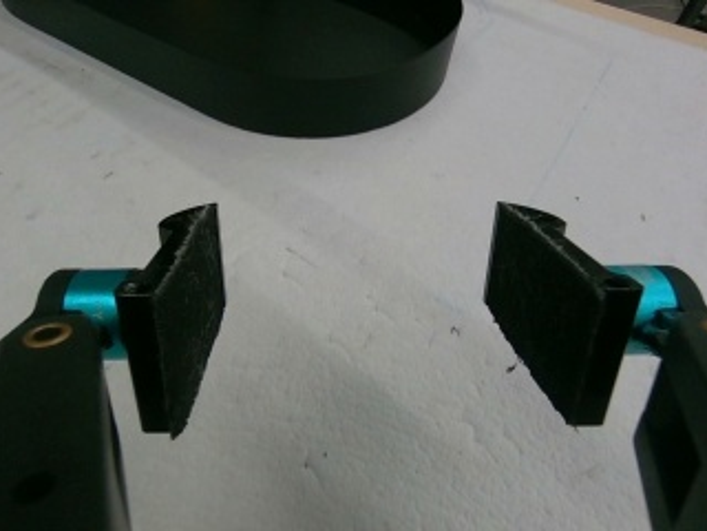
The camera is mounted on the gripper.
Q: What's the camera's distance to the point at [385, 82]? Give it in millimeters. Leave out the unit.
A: 201
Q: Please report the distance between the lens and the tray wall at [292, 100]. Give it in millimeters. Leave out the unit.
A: 197
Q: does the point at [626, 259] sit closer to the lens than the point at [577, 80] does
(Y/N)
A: Y
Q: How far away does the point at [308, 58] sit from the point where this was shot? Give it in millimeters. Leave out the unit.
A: 252
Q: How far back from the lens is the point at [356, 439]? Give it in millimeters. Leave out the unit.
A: 133
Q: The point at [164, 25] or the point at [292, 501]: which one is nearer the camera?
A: point at [292, 501]
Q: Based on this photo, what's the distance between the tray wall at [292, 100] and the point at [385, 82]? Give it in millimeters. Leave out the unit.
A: 39
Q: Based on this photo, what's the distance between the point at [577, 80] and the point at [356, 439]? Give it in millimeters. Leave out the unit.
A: 224
